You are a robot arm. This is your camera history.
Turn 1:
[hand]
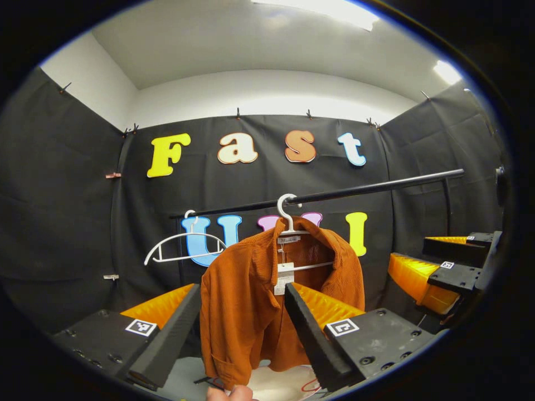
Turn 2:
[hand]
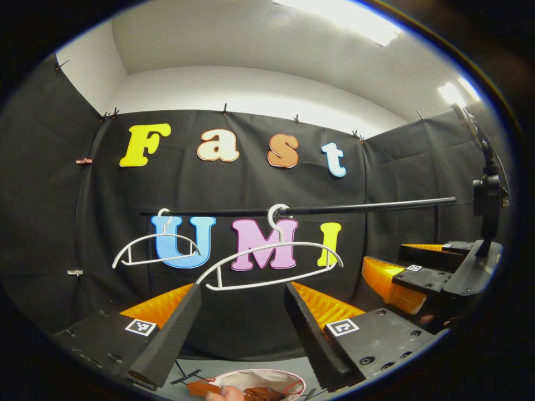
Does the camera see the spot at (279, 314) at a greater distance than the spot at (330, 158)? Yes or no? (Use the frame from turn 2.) No
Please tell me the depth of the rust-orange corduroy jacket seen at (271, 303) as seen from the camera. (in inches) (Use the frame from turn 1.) Roughly 12.5 in from the viewpoint.
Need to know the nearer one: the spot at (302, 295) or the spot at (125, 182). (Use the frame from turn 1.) The spot at (302, 295) is in front.
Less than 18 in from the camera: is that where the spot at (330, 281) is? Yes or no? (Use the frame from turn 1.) Yes
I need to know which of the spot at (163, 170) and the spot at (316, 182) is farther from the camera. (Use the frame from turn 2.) The spot at (316, 182) sits farther back.
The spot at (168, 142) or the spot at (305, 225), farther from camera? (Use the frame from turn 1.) The spot at (168, 142) is farther.
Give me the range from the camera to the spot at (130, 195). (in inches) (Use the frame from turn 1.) About 34.0 in.
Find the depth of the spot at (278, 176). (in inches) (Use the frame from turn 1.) Its depth is about 39.7 in.
